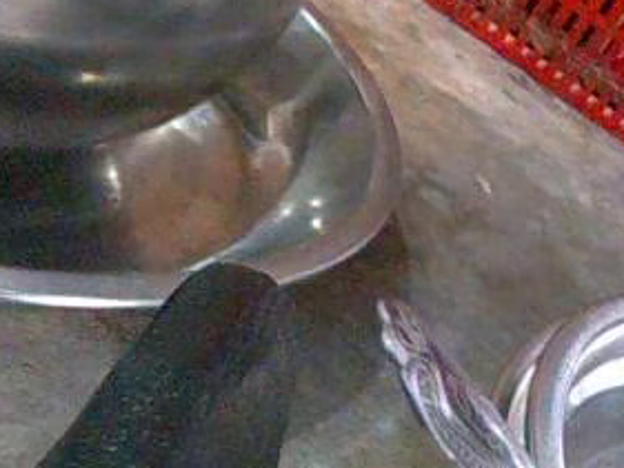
Prompt: Is point (x=336, y=460) nearer the camera than point (x=449, y=331) is? Write 1 for yes and 0 for no.
Response: 1

Prompt: Point (x=194, y=418) is how far from the camera? (Unit: millimeters) Roughly is fine. Spell it out.
Response: seventy-three millimetres

Prompt: How far does point (x=445, y=171) sit from point (x=209, y=218)? (Unit: millimeters) Roughly is fine. Spell it out.
Response: one hundred twenty millimetres

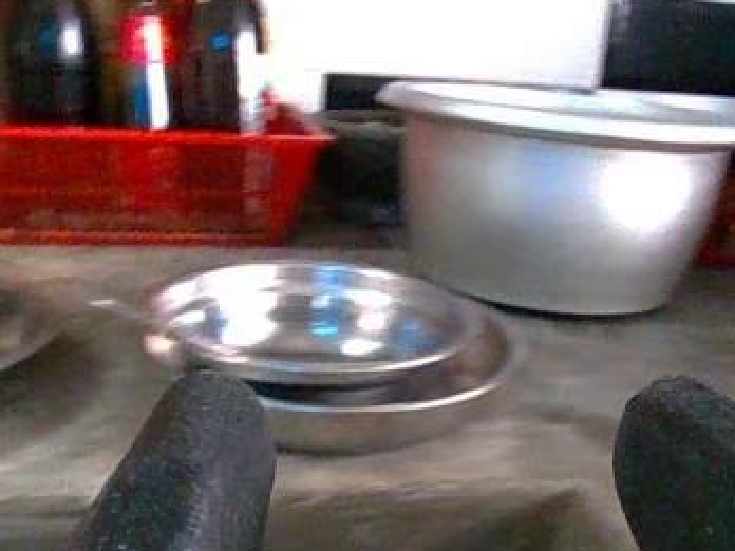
Prompt: Is point (x=22, y=351) nearer the camera than point (x=660, y=22) is? Write 1 for yes and 0 for no.
Response: 1

Prompt: Point (x=537, y=218) is how far from the camera? (Unit: millimeters) Roughly is fine. Spell it out.
Response: five hundred twenty millimetres

Prompt: How far does point (x=537, y=218) sit from point (x=660, y=22)? (Unit: millimeters) Roughly is fine. Spell it out.
Response: five hundred four millimetres

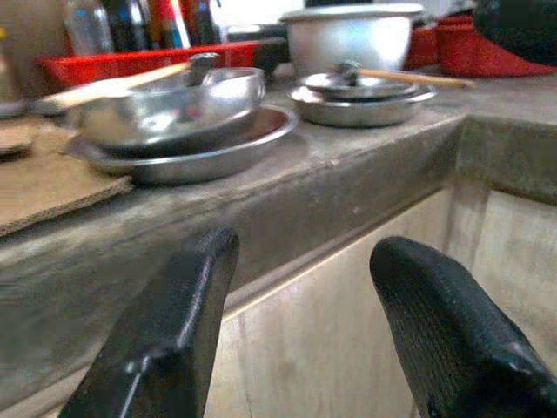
Prompt: Is point (x=269, y=192) nearer the camera than point (x=439, y=196) is? Write 1 for yes and 0 for no.
Response: 1

Prompt: Point (x=264, y=271) is how far from the camera? (Unit: millimeters) Roughly is fine. Spell it out.
Response: two hundred ninety-one millimetres

Prompt: How far does point (x=85, y=251) sit from point (x=338, y=269)? (Unit: millimeters) Roughly is fine. Spell it out.
Response: two hundred thirty-nine millimetres

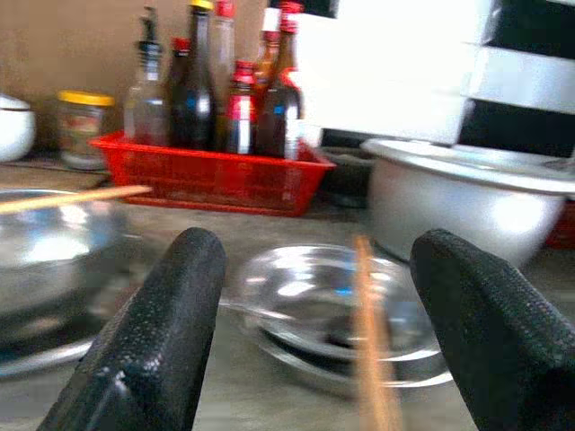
Prompt: Is point (x=337, y=226) nearer the camera than point (x=18, y=47) is? Write 1 for yes and 0 for no.
Response: 1

Prompt: Point (x=413, y=366) is how far from the camera? (Unit: millimeters) Roughly is fine. Spell it out.
Response: two hundred eleven millimetres

Prompt: How far does point (x=413, y=366) sit from point (x=305, y=307)? (Unit: millimeters) Roughly is fine. Spell it out.
Response: one hundred one millimetres

